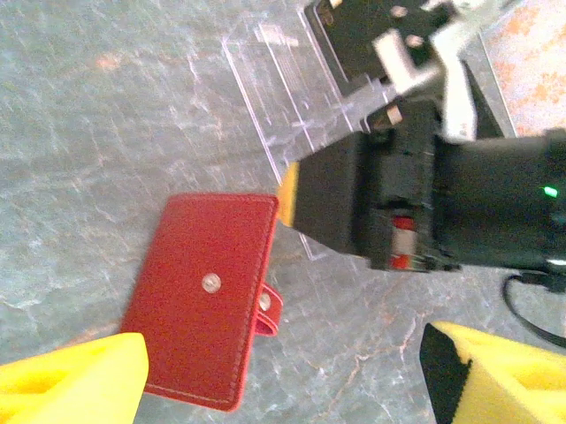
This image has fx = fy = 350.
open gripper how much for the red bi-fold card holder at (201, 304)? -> 8.8 centimetres
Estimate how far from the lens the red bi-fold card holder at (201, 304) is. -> 17.0 centimetres
